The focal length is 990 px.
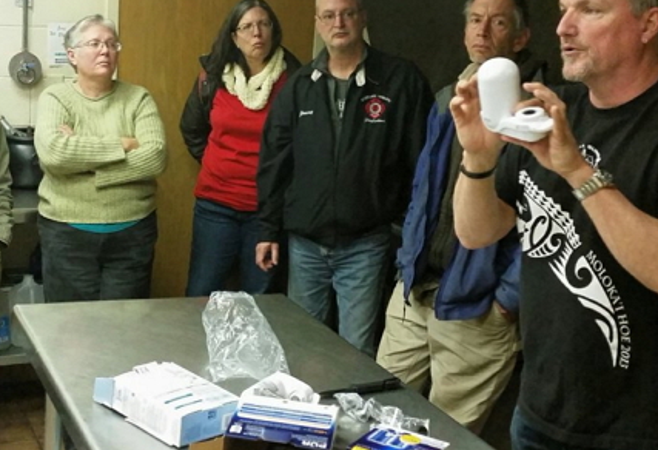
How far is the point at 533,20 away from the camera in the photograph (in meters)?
2.68

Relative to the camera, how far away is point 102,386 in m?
1.56

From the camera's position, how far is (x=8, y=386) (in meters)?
3.66

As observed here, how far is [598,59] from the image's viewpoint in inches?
59.9

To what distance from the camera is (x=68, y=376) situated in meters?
1.67

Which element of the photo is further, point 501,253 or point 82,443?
point 501,253

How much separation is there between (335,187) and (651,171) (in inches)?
53.0

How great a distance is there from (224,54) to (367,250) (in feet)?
2.74

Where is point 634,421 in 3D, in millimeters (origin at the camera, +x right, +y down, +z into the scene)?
(479, 309, 1565)

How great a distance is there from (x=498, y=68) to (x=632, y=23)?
0.25 meters

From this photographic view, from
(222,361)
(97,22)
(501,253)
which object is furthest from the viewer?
(97,22)

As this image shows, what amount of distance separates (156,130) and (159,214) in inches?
31.1

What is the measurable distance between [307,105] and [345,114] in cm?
13

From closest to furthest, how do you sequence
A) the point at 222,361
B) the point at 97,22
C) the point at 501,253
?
the point at 222,361
the point at 501,253
the point at 97,22

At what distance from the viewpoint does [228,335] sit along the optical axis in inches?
73.5

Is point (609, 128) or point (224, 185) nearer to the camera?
point (609, 128)

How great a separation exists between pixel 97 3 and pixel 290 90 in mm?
1032

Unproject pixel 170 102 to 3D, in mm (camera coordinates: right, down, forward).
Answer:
(-592, -457, 3663)

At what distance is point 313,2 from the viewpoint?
3.83 metres

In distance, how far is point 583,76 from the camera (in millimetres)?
1545

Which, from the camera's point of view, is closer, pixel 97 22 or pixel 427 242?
pixel 427 242

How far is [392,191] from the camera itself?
9.15 ft

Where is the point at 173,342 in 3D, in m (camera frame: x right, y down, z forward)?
(-0.30, 0.22, 1.87)
